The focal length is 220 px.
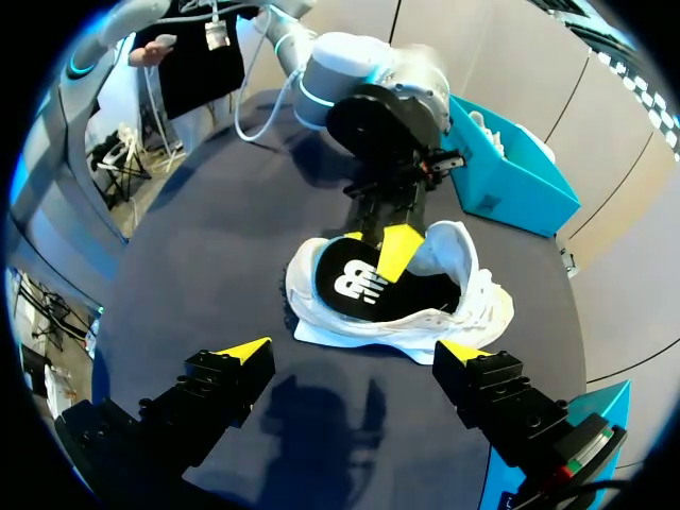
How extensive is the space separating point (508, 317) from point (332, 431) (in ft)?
0.834

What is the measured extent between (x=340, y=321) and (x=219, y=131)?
2.005 feet

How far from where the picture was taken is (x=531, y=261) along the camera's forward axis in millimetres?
367

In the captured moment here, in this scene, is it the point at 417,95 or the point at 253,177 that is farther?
the point at 253,177

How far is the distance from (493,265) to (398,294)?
0.845 ft

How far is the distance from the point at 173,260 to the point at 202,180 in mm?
189

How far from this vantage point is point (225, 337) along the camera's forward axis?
0.228 metres

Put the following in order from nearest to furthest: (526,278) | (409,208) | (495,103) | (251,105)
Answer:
(409,208) < (526,278) < (251,105) < (495,103)

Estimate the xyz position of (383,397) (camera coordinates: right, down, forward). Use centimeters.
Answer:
(3.2, 15.6, 22.1)

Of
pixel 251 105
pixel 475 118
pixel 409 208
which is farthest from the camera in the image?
pixel 251 105

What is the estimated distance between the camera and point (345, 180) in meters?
0.391

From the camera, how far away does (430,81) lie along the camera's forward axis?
0.185m

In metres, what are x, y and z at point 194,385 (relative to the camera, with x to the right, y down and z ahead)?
(-0.062, 0.048, 0.060)

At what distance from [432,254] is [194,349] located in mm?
295

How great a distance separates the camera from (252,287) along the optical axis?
0.266 meters

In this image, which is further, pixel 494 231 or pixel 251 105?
pixel 251 105

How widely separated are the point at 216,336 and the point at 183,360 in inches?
2.46

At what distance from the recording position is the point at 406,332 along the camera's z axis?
0.589 ft

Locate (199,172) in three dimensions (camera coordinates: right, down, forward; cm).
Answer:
(-33.1, -18.8, 36.3)

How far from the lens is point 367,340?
232 mm

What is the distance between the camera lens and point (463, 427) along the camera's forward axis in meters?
0.204

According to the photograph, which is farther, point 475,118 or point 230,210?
point 475,118

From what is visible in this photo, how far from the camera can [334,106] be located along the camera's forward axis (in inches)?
6.02
